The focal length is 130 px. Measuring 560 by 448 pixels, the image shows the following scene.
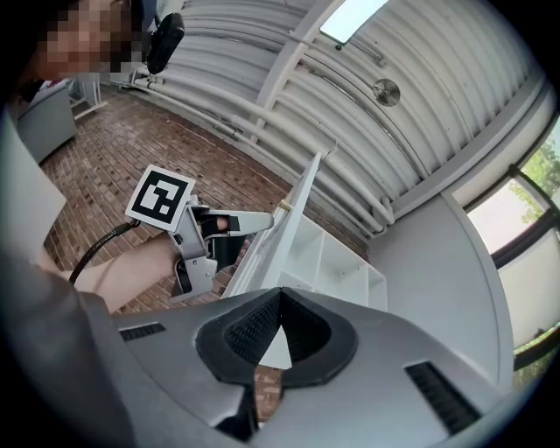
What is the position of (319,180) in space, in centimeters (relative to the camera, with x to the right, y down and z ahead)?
(35.4, -37.8, 114.6)

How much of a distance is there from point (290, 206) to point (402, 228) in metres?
1.677

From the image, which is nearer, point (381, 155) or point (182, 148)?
point (182, 148)

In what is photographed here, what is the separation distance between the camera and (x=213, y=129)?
1.196 m

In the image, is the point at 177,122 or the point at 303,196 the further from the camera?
the point at 177,122

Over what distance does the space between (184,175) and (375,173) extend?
184.1 centimetres

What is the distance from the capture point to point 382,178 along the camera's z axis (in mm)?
1272

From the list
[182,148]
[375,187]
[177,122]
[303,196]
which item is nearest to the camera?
[303,196]

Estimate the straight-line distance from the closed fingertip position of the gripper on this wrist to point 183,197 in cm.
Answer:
12.9

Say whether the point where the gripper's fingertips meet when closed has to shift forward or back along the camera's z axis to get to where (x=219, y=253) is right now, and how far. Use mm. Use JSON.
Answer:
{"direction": "forward", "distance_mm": 77}

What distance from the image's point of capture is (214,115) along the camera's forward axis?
106.2 centimetres

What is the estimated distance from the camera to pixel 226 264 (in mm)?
195

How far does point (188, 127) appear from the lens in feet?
3.401

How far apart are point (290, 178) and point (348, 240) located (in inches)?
37.05

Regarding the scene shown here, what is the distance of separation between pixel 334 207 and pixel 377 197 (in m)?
0.689

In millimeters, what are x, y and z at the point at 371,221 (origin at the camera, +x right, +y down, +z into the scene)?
(963, -3, 1247)

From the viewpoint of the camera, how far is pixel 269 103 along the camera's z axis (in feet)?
3.376

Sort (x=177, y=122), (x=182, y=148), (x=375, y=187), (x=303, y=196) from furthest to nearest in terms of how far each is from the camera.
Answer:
(x=375, y=187) → (x=177, y=122) → (x=182, y=148) → (x=303, y=196)

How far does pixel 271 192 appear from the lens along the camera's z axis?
3.681 ft

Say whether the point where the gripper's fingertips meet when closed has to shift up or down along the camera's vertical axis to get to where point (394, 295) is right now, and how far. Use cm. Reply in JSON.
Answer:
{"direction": "down", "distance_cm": 62.2}

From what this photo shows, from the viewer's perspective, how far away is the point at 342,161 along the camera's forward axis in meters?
1.328

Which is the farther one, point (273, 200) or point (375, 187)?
point (375, 187)

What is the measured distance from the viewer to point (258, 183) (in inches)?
43.44

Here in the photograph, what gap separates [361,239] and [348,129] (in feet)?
4.301

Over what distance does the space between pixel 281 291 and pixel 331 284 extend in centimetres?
90.7

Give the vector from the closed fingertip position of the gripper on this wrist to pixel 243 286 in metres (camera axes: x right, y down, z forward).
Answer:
(-0.094, 0.122, 0.224)

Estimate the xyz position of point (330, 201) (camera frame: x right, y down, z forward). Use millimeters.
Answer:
(502, -208, 1288)
